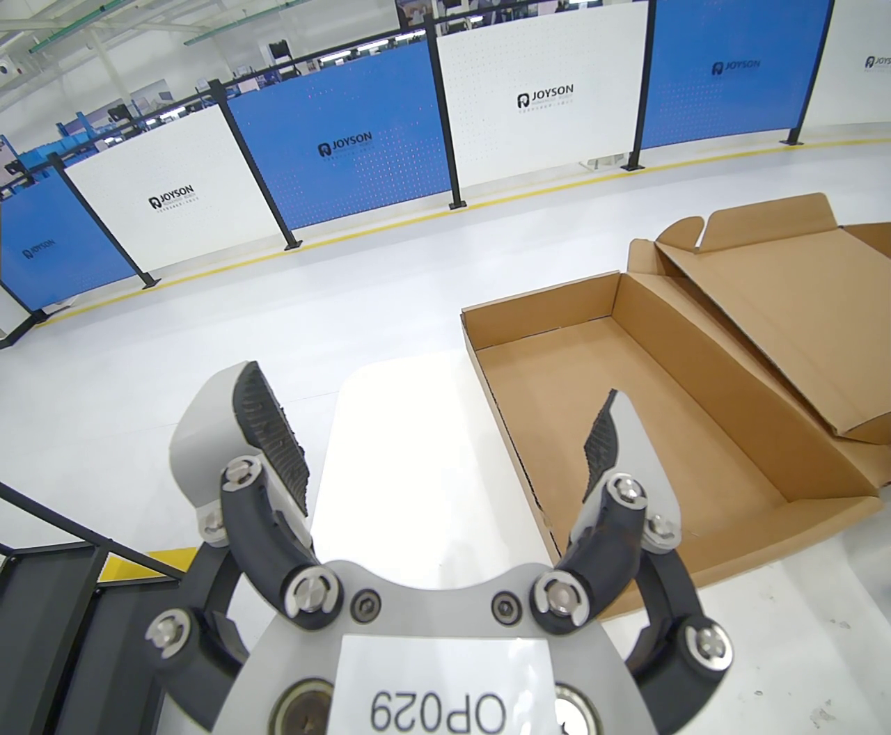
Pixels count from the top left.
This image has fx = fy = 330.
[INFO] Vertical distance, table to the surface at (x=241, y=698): 23.5 cm
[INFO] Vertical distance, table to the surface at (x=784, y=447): 3.1 cm
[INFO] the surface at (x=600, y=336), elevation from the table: 0.0 cm
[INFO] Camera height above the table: 30.0 cm
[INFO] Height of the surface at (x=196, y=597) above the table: 22.9 cm
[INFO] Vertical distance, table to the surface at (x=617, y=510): 21.4 cm
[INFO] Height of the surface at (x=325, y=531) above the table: 0.0 cm
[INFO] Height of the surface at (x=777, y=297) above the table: 5.4 cm
